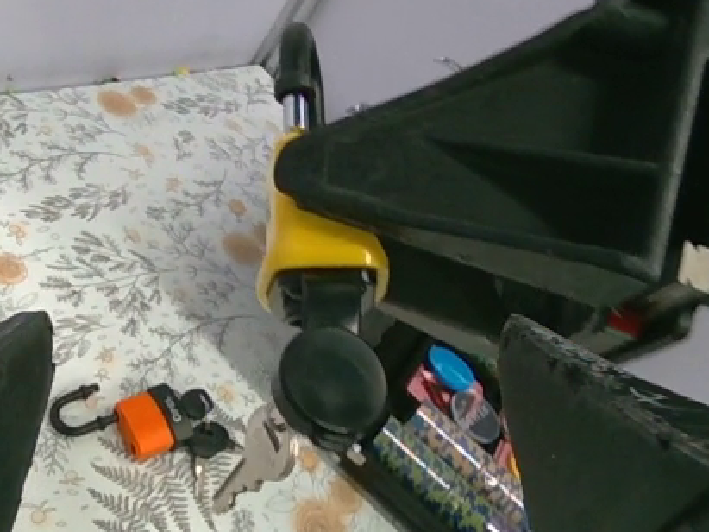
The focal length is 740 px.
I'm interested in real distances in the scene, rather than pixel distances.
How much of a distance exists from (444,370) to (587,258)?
0.562 meters

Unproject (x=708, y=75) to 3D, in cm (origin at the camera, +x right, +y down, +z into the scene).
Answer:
(7.5, -4.1, 16.5)

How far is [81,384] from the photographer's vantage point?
0.508m

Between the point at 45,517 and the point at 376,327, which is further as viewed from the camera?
the point at 376,327

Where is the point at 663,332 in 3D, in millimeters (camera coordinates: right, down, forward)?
(69, 15, 175)

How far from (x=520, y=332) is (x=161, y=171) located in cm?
60.6

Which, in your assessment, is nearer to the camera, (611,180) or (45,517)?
(611,180)

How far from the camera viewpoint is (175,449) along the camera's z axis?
0.516 metres

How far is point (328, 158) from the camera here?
0.162 metres

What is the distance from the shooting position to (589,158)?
157 mm

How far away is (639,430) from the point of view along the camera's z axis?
95mm

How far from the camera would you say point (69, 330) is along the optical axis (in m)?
0.529

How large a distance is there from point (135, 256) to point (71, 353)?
11.7 centimetres

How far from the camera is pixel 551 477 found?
4.93 inches

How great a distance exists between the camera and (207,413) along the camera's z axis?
535 millimetres

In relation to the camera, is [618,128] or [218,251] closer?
[618,128]

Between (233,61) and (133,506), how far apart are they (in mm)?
598

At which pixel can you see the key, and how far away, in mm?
(328, 382), 144 mm
